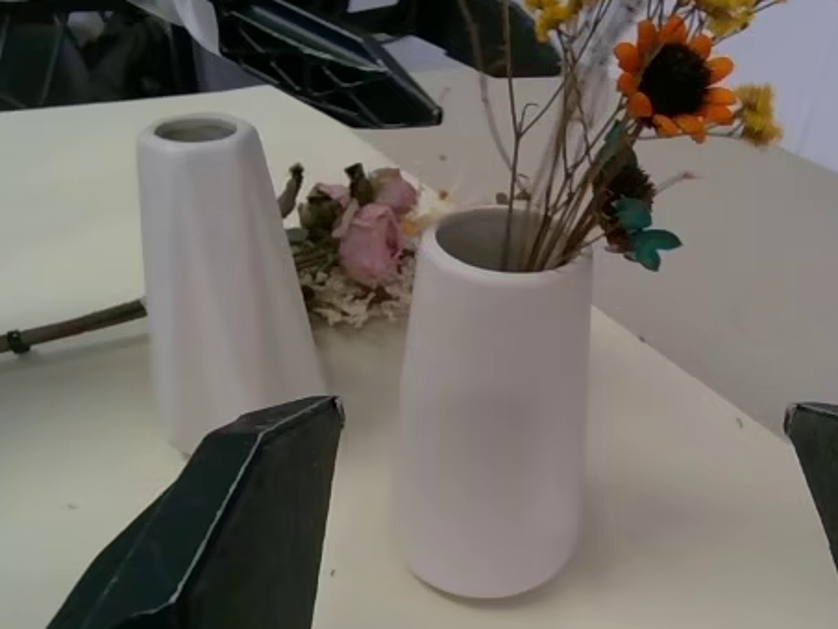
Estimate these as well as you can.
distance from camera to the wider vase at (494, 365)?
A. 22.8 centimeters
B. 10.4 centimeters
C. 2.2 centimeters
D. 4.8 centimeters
A
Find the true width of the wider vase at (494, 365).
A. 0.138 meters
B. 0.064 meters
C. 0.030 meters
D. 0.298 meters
B
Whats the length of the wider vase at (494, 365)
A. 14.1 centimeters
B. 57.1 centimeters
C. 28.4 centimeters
A
